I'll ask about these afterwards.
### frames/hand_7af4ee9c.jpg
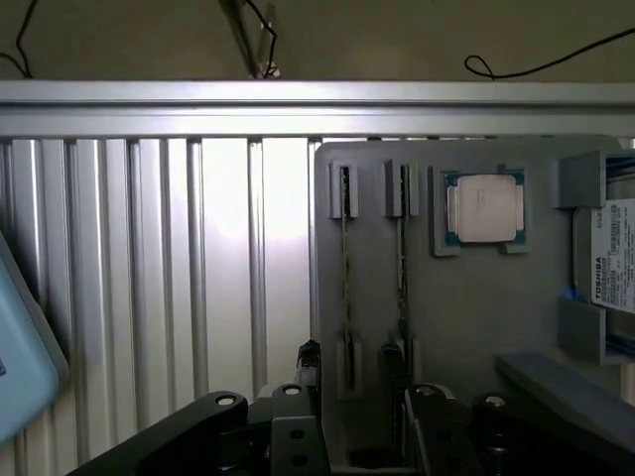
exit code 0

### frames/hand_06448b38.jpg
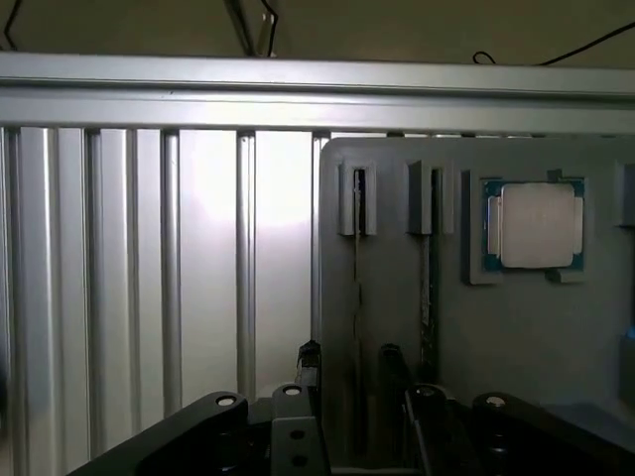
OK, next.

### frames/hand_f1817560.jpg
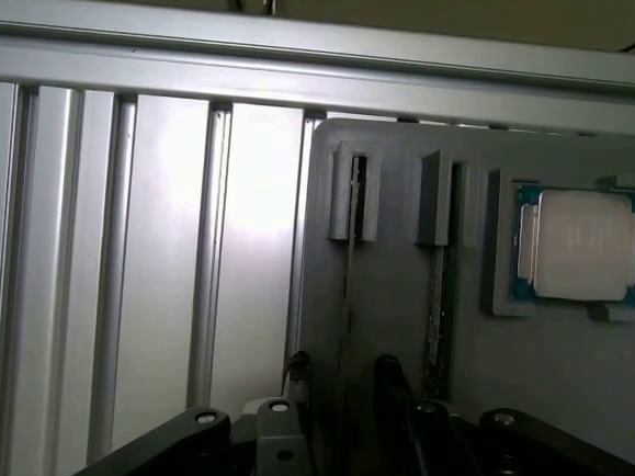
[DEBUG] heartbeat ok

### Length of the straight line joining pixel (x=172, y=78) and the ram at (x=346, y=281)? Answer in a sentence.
I'd say 11.0 cm.

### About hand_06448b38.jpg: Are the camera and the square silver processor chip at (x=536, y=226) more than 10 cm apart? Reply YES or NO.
YES

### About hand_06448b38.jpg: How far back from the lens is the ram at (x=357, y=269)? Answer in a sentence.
The ram at (x=357, y=269) sits about 19.7 cm away.

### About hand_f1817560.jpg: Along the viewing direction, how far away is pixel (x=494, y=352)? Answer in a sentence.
I'd estimate 17.6 cm.

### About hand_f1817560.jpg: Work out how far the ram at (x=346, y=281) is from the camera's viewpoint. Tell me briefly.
Approximately 16.9 cm.

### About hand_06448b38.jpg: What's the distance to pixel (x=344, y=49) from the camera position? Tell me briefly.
About 103.1 cm.

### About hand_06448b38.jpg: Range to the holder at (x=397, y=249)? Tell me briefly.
Close to 20.0 cm.

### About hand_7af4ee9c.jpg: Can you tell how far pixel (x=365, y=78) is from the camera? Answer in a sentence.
Its depth is about 108.5 cm.

